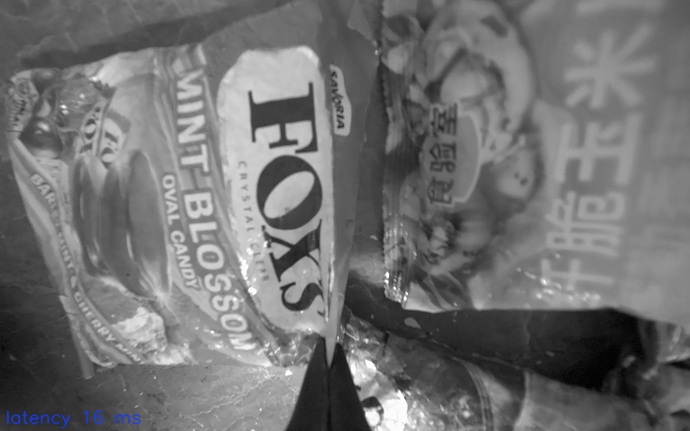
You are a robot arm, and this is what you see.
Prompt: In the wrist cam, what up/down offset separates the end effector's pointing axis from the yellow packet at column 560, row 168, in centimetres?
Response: Up by 6.8 centimetres

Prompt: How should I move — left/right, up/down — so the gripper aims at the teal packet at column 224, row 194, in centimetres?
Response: Left by 3.2 centimetres / up by 5.9 centimetres

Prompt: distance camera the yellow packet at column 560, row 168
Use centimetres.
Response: Around 6.7 centimetres

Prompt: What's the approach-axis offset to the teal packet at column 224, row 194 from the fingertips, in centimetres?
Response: Around 0.9 centimetres

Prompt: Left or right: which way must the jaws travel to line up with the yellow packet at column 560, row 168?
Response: Right

